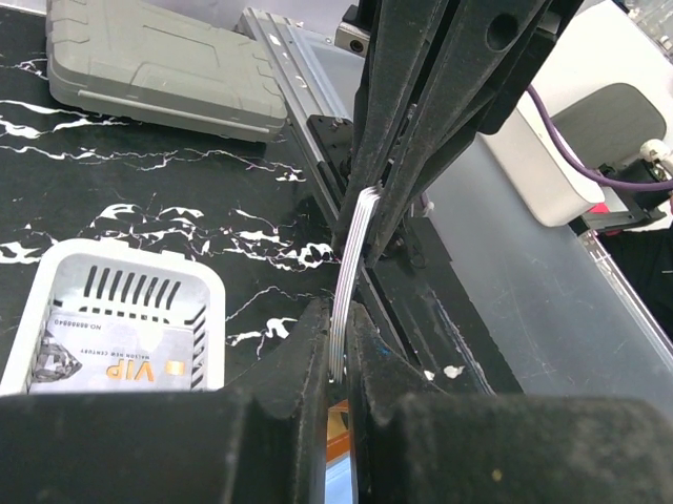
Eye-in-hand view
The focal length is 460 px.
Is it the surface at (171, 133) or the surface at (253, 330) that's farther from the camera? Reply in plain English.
Of the surface at (171, 133) and the surface at (253, 330), the more remote from the camera is the surface at (171, 133).

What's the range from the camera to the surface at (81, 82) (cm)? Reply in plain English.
The distance from the camera to the surface at (81, 82) comes out to 34.7 cm.

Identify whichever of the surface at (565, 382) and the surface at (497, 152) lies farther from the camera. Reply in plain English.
From the camera's viewpoint, the farther of the surface at (565, 382) and the surface at (497, 152) is the surface at (497, 152).

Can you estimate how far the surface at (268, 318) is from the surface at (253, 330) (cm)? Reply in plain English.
The vector from the surface at (253, 330) to the surface at (268, 318) has a length of 1.7 cm.

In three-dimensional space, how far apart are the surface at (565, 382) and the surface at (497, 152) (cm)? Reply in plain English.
From the surface at (565, 382) to the surface at (497, 152) it is 40.4 cm.

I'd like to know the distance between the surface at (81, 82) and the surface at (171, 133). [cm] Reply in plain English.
The distance separating the surface at (81, 82) and the surface at (171, 133) is roughly 8.5 cm.

